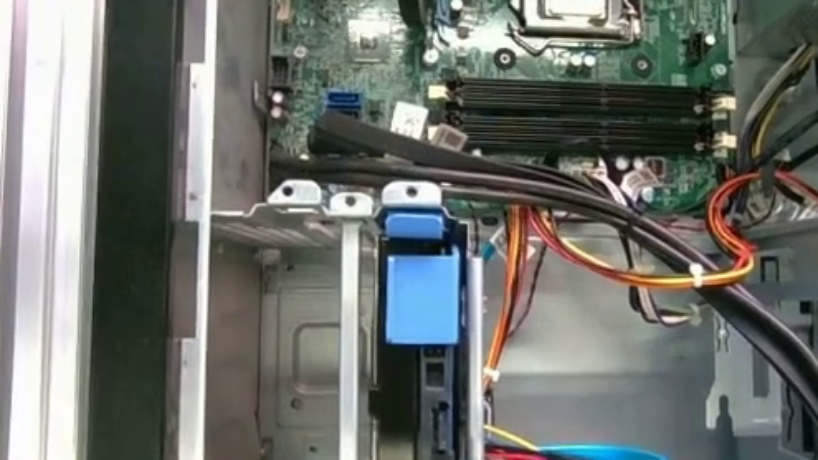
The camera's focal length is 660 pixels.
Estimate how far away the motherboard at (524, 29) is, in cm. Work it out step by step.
Real size: about 24.3 cm
Edge pixels: (271, 29), (726, 29)
Apparent size = 726 - 271 = 455 px
Distance from the camera = focal length * real size / apparent size = 660 * 24.3 / 455 = 35.2 cm
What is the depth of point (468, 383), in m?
0.203
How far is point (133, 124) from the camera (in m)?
0.172
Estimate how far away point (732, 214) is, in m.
0.338
